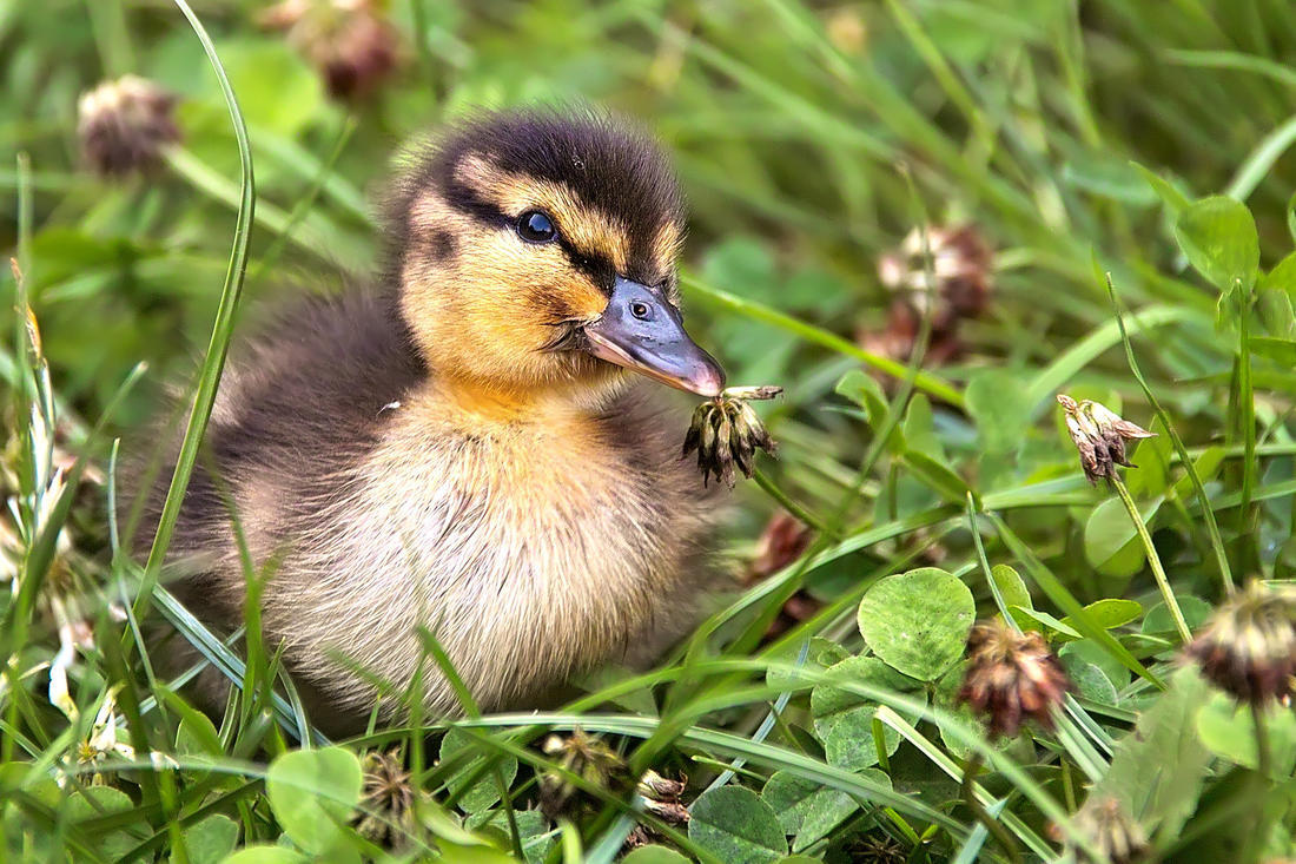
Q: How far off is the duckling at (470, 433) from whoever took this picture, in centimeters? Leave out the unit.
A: 29.8
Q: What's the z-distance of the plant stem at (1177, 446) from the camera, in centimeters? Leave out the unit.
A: 28.3
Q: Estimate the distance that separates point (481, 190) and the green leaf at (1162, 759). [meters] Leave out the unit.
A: 0.114
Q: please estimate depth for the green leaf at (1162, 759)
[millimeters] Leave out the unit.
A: 247
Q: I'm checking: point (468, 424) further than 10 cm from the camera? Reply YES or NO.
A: YES
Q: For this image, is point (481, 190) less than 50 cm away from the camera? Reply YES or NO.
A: YES
